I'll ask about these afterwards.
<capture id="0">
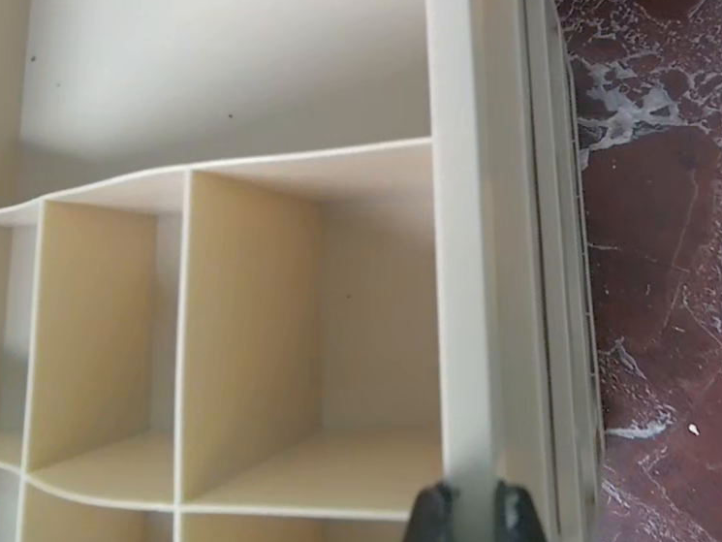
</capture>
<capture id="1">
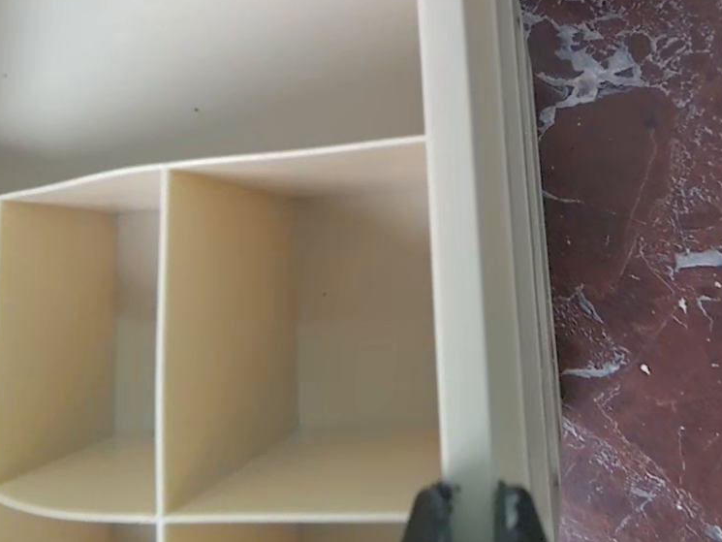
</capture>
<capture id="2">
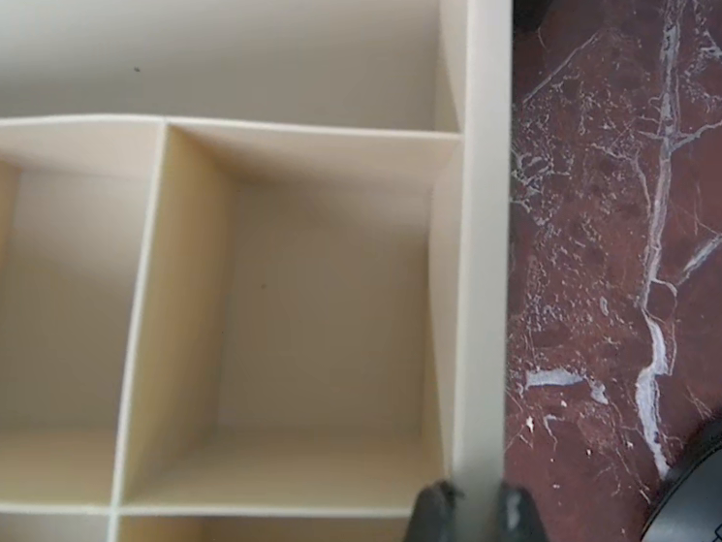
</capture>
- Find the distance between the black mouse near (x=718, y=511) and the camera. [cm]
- 35.0 cm
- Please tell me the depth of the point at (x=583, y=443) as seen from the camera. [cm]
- 38.5 cm
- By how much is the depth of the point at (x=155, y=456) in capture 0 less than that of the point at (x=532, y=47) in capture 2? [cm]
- 23.2 cm
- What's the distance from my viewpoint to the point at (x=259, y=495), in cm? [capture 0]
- 13.2 cm
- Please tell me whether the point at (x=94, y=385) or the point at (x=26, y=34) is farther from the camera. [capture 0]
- The point at (x=26, y=34)
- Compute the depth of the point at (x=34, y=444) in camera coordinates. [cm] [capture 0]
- 16.1 cm
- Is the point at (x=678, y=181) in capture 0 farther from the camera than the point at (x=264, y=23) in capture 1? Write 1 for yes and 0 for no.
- 1
